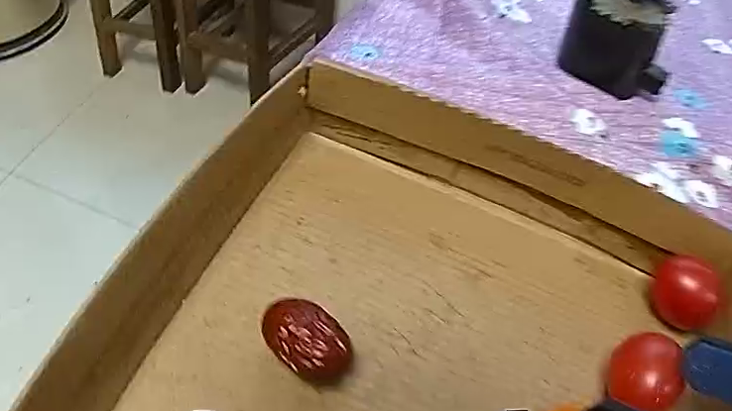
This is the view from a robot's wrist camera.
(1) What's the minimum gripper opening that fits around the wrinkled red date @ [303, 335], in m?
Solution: 0.021 metres
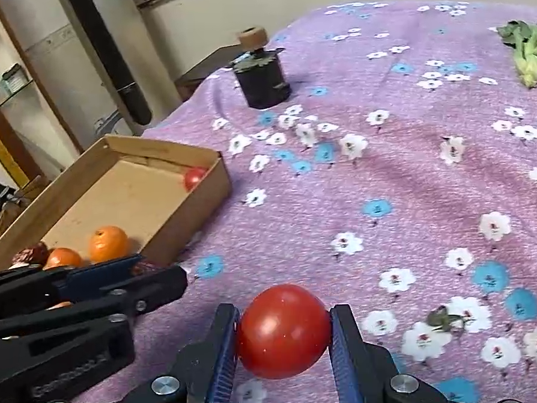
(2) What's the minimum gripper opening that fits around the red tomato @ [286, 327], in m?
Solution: 0.027 metres
